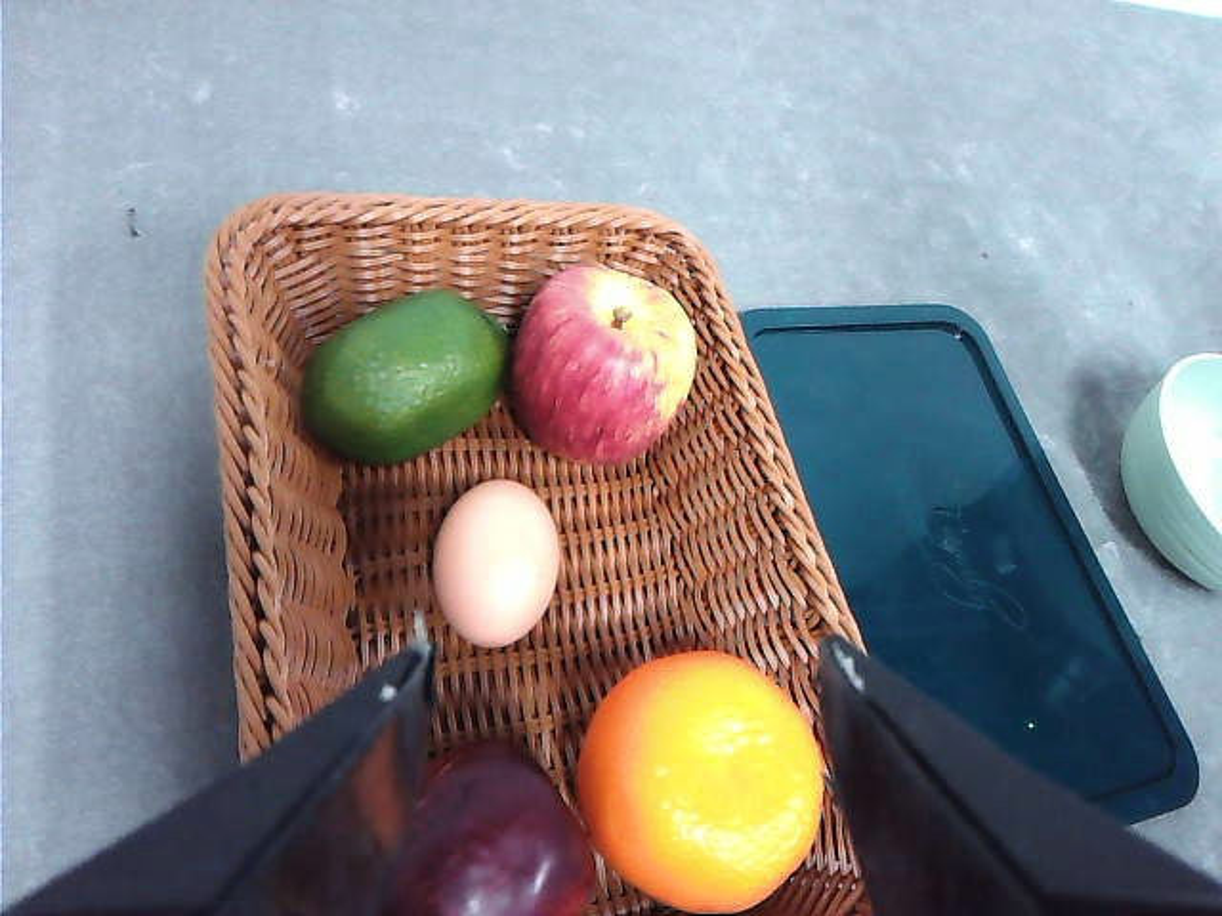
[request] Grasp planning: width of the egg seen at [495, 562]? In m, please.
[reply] approximately 0.043 m
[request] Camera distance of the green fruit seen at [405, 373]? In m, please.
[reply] approximately 0.302 m
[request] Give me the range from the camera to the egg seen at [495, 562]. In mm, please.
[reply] approximately 294 mm
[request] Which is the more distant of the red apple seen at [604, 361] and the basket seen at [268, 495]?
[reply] the red apple
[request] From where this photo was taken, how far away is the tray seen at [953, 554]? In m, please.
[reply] approximately 0.416 m
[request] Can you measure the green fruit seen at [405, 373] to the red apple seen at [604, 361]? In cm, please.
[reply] approximately 7.0 cm
